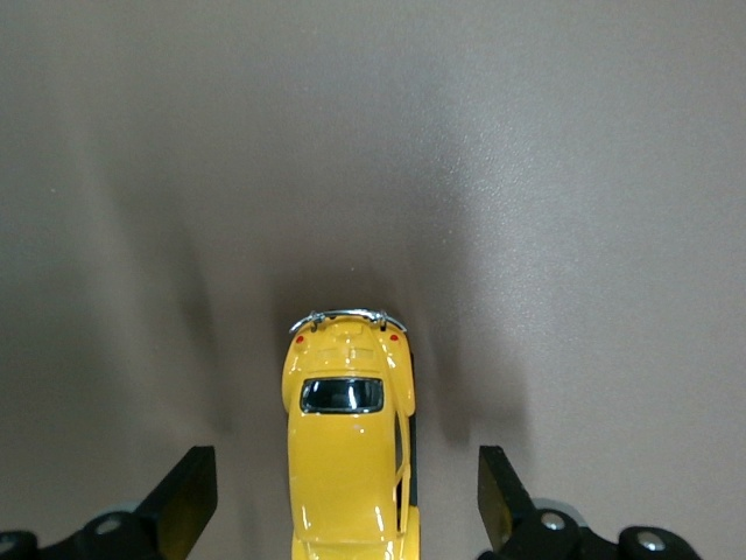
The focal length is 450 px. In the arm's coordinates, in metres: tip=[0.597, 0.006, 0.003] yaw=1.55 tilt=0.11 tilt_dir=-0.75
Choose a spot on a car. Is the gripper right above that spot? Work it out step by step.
Car: pixel (349, 455)
Going straight down, the gripper lands at: (348, 456)
Gap right in the image ~ 0.005 m
Gap up in the image ~ 0.017 m
Image right, in the arm's axes = (cos(yaw), sin(yaw)) = (cos(1.55), sin(1.55)) = (0.021, 1.000)
Image up, in the arm's axes = (-sin(yaw), cos(yaw)) = (-1.000, 0.021)
Move = gap right * image right + gap up * image up = 0.005 * (0.021, 1.000) + 0.017 * (-1.000, 0.021) = (-0.017, 0.005) m
New position = tip + move = (0.597, 0.006) + (-0.017, 0.005) = (0.580, 0.011) m
Length of the move = sqrt((-0.017)**2 + 0.005**2) = 0.018 m
Lined up (within 0.02 m)? 0.018 < 0.02, so yes
